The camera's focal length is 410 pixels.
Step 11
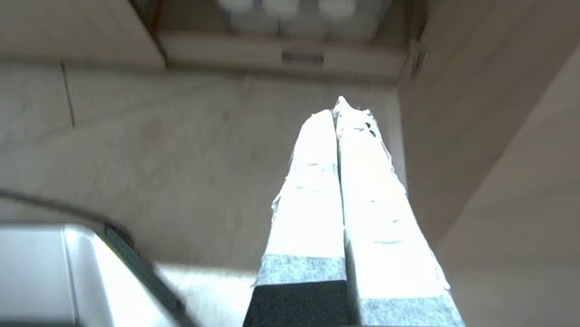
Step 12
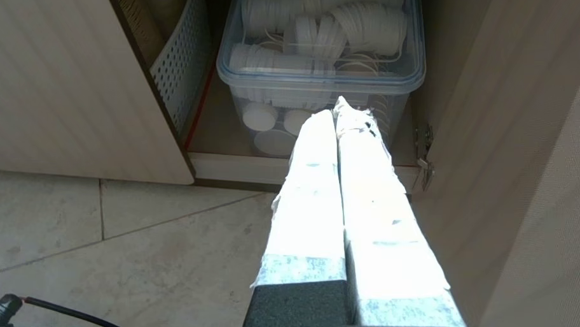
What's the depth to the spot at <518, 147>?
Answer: The camera is 36 centimeters from the spot at <518, 147>.
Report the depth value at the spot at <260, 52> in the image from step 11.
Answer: Looks like 68 centimeters.
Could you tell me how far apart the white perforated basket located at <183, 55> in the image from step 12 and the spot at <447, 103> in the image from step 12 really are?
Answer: Somewhere around 47 centimeters.
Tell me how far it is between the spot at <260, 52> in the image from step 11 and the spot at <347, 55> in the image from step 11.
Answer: That's roughly 15 centimeters.
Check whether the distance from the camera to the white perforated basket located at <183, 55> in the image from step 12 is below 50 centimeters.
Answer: No
